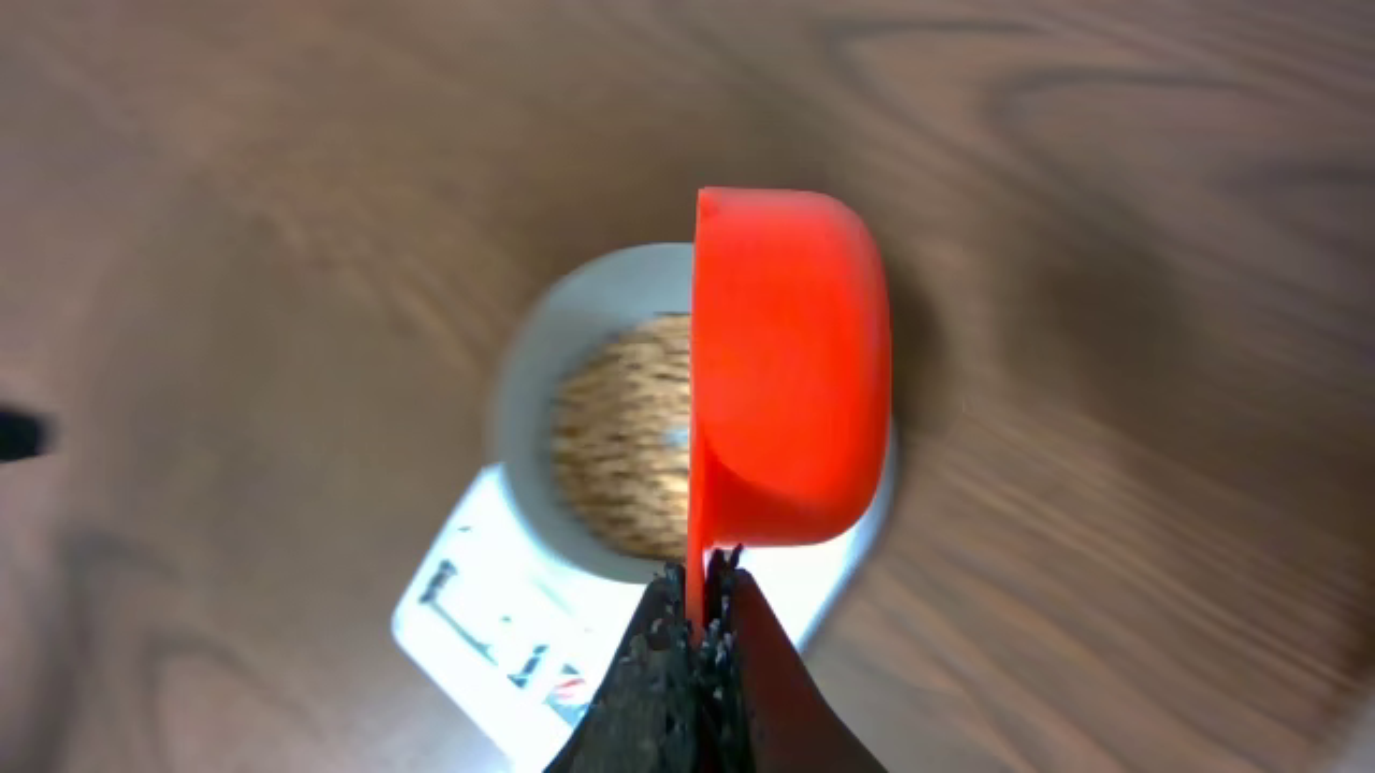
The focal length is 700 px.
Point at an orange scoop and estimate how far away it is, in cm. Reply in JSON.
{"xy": [789, 297], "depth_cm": 9.9}
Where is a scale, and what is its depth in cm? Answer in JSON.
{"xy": [508, 621], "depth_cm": 29.6}
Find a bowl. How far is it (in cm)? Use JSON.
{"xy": [628, 288], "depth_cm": 26.6}
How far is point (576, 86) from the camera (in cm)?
39.4
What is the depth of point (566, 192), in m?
0.375
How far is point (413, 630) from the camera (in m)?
0.311
